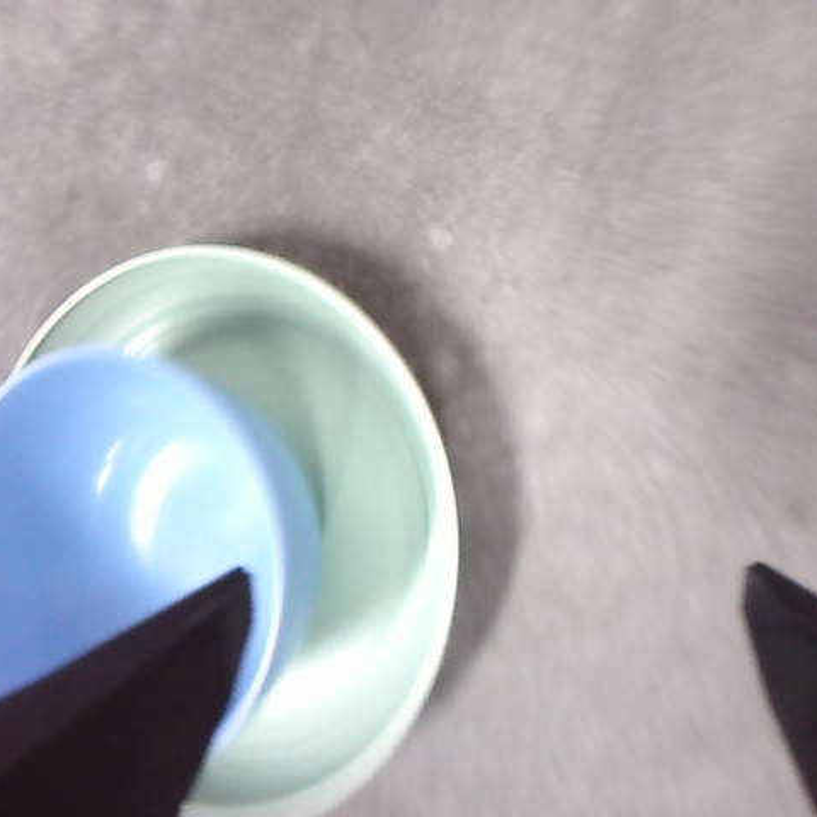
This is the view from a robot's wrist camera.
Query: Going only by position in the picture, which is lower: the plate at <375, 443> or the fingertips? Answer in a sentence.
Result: In the picture, the fingertips appear lower than the plate at <375, 443>.
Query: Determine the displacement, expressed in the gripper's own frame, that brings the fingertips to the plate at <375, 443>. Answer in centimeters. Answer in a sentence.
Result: The TCP reaches the plate at <375, 443> after a tool-frame translation of 4.3 cm to the left, 3.4 cm down and 13.5 cm forward.
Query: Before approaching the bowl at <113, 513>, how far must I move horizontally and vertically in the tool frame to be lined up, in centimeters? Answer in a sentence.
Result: Aligning the claw with the bowl at <113, 513> in the gripper's own frame takes 14.3 cm to the left and 6.8 cm down.
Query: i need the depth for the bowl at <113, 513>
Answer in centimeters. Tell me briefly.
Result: Estimated at 28.6 cm.
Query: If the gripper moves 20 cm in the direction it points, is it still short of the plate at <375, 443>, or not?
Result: no
